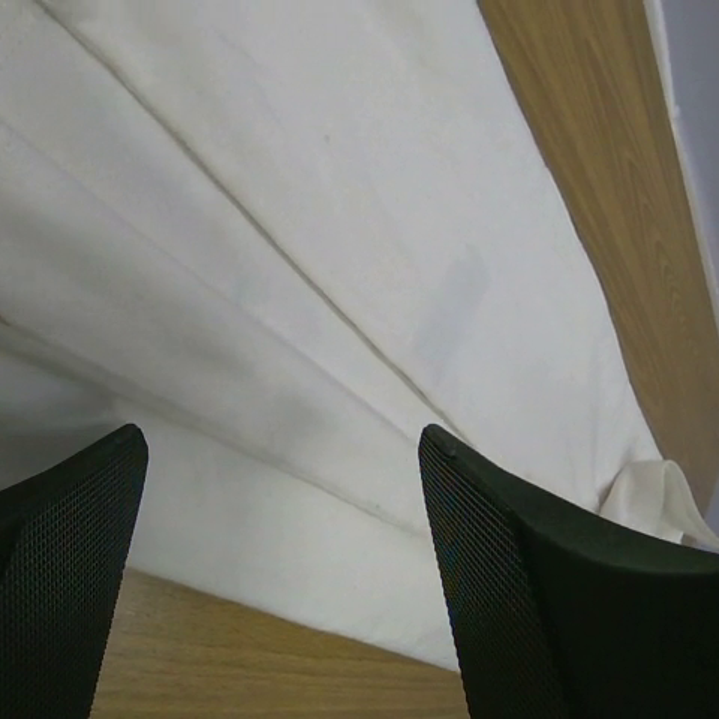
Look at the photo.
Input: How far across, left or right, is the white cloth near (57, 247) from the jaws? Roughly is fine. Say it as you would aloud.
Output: left: five centimetres
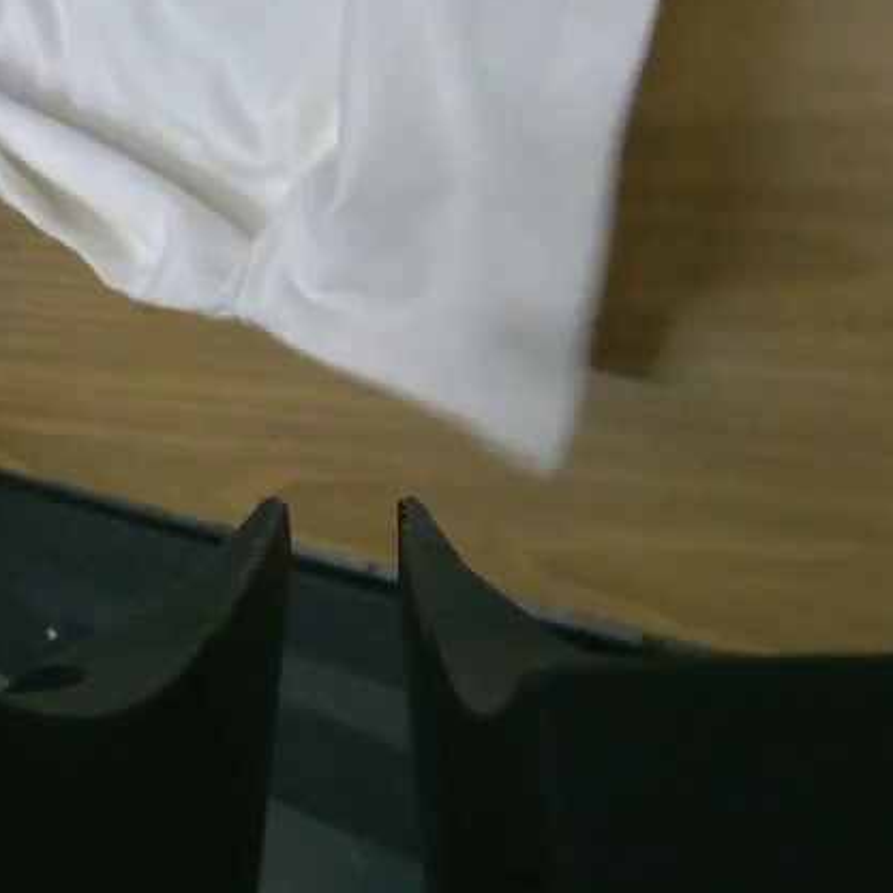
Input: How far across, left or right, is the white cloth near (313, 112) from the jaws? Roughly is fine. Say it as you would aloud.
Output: left: one centimetre
